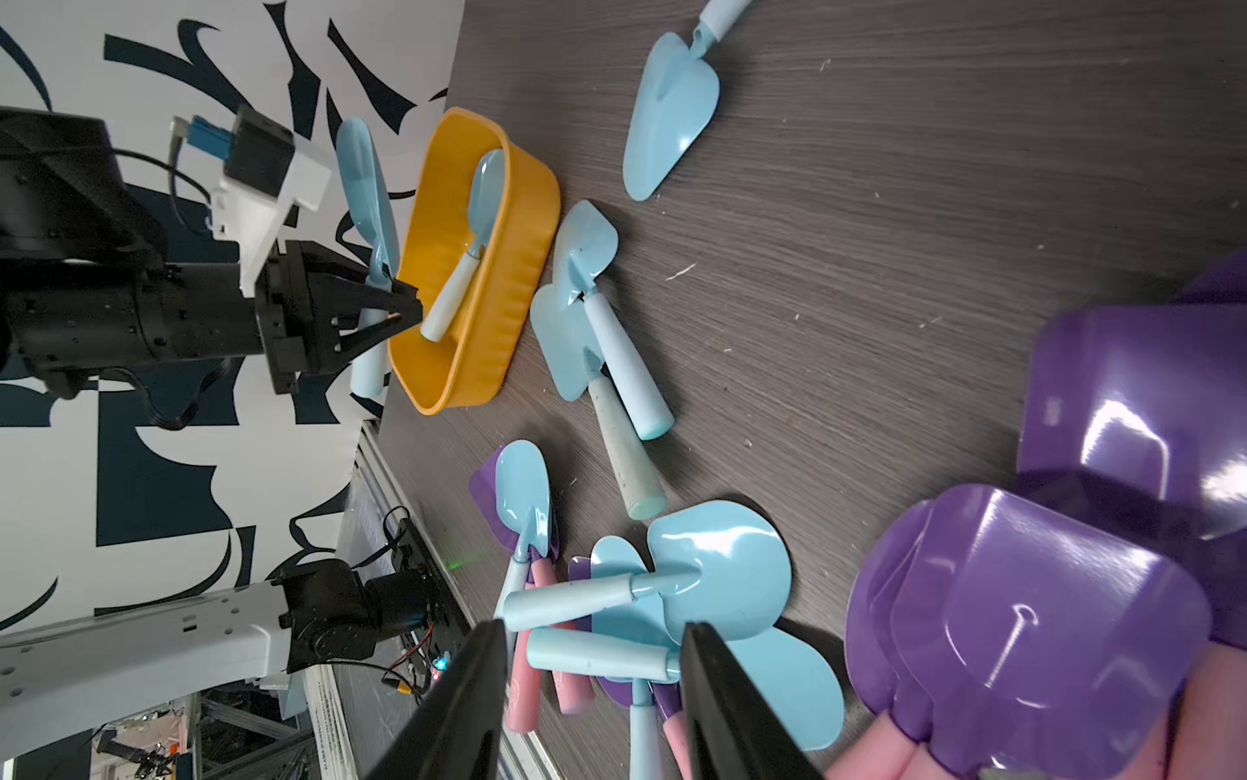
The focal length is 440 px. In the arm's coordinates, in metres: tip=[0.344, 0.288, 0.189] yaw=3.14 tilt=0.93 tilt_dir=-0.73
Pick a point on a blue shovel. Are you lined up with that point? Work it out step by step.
Blue shovel: pixel (677, 95)
Spot straight below the gripper: (850, 531)
Gap right in the picture: about -0.072 m
Gap up in the picture: about 0.233 m
Picture right, in the arm's axes = (cos(yaw), sin(yaw)) = (cos(3.14), sin(3.14)) = (-1.000, 0.002)
Picture up, in the arm's axes = (-sin(yaw), cos(yaw)) = (-0.002, -1.000)
Move = gap right * picture right + gap up * picture up = -0.072 * (-1.000, 0.002) + 0.233 * (-0.002, -1.000) = (0.072, -0.233) m
New position = tip + move = (0.344, 0.288) + (0.072, -0.233) = (0.416, 0.055) m
Distance to move = sqrt(0.072^2 + (-0.233)^2) = 0.244 m
Lined up (within 0.02 m)? 0.244 >= 0.02, so no
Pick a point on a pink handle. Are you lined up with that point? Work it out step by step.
Pink handle: pixel (573, 686)
Spot straight below the gripper: (850, 531)
Gap right in the picture: about -0.172 m
Gap up in the picture: about -0.120 m
Picture right, in the arm's axes = (cos(yaw), sin(yaw)) = (cos(3.14), sin(3.14)) = (-1.000, 0.002)
Picture up, in the arm's axes = (-sin(yaw), cos(yaw)) = (-0.002, -1.000)
Move = gap right * picture right + gap up * picture up = -0.172 * (-1.000, 0.002) + (-0.120) * (-0.002, -1.000) = (0.172, 0.120) m
New position = tip + move = (0.344, 0.288) + (0.172, 0.120) = (0.516, 0.408) m
Distance to move = sqrt(0.172^2 + 0.120^2) = 0.210 m
Lined up (within 0.02 m)? 0.210 >= 0.02, so no
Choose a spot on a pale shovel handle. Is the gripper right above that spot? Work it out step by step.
Pale shovel handle: pixel (448, 301)
Spot straight below the gripper: (850, 531)
Gap right in the picture: about -0.360 m
Gap up in the picture: about 0.173 m
Picture right, in the arm's axes = (cos(yaw), sin(yaw)) = (cos(3.14), sin(3.14)) = (-1.000, 0.002)
Picture up, in the arm's axes = (-sin(yaw), cos(yaw)) = (-0.002, -1.000)
Move = gap right * picture right + gap up * picture up = -0.360 * (-1.000, 0.002) + 0.173 * (-0.002, -1.000) = (0.360, -0.174) m
New position = tip + move = (0.344, 0.288) + (0.360, -0.174) = (0.704, 0.114) m
Distance to move = sqrt(0.360^2 + (-0.174)^2) = 0.400 m
Lined up (within 0.02 m)? 0.400 >= 0.02, so no
